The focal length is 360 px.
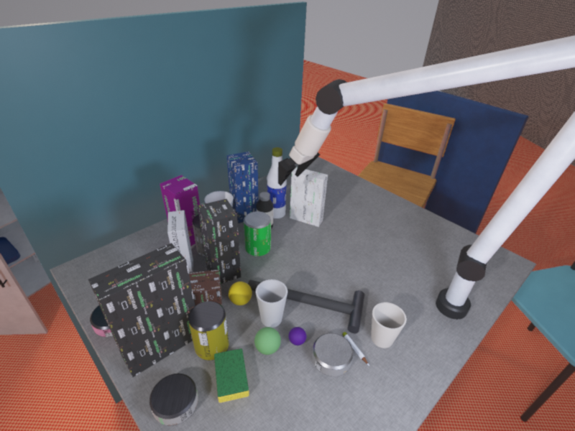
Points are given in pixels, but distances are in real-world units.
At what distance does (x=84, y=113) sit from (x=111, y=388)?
45.07 inches

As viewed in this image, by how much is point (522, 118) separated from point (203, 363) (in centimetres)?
189.8

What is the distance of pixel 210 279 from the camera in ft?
2.787

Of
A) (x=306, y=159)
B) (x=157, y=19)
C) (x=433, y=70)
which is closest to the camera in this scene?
(x=433, y=70)

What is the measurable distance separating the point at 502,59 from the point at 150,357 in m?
0.833

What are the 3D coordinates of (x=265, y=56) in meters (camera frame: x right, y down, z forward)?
(-0.076, -0.555, 1.248)

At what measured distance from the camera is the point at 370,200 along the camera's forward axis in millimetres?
1261

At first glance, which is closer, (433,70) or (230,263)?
(433,70)

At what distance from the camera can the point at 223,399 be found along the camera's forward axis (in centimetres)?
68.5

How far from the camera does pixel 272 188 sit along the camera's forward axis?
1.096 metres

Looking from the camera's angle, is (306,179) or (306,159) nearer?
(306,159)

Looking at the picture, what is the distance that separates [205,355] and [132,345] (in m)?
0.145

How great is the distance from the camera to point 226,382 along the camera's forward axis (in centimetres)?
69.4

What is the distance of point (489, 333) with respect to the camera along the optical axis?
1892 millimetres

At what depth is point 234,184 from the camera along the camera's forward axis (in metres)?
1.061

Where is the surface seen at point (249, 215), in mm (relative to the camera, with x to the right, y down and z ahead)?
(-104, 1, 987)

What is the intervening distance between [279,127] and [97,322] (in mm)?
979

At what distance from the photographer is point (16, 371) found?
1650 millimetres

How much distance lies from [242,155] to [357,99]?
456 mm

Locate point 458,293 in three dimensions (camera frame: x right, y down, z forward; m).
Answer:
(0.397, 0.181, 0.832)

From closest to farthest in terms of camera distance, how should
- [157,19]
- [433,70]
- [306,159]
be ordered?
[433,70] < [306,159] < [157,19]

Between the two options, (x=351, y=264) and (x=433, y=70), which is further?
(x=351, y=264)

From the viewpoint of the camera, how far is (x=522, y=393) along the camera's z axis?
1.640 m
